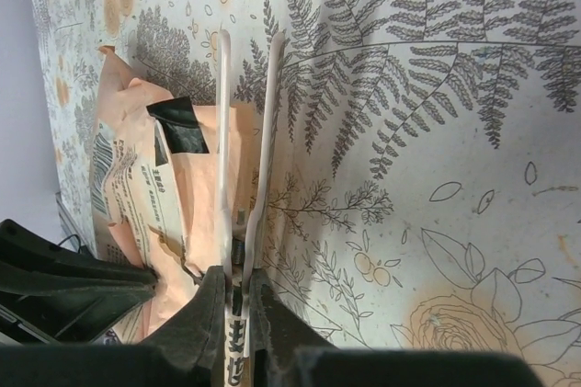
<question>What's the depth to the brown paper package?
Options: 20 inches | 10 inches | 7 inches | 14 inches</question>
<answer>10 inches</answer>
